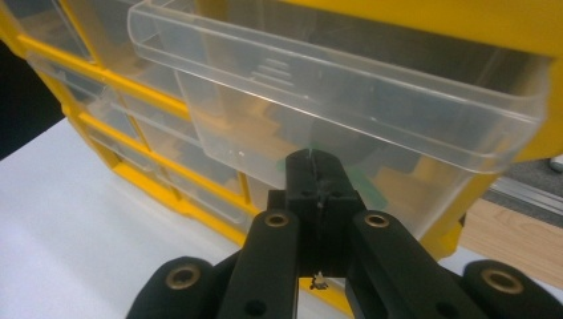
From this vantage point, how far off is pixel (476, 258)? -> Approximately 0.328m
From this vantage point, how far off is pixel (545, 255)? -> Approximately 0.345m
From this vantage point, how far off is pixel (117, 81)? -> Approximately 0.215m
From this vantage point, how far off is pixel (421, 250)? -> Approximately 0.062m
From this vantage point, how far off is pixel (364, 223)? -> Approximately 0.072m
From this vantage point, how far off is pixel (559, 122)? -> Approximately 0.072m
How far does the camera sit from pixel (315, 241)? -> Approximately 0.083m
